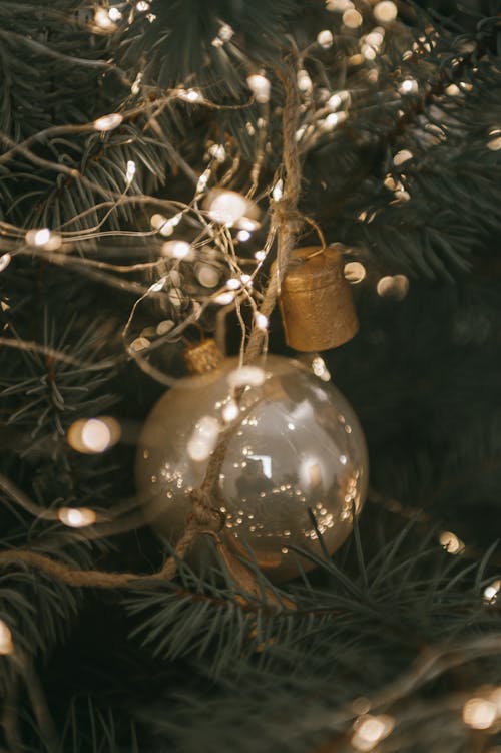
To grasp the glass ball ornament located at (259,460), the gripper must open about 8.1 cm.
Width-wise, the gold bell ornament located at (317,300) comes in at 2.6 cm.
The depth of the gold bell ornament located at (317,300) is 40.5 cm.
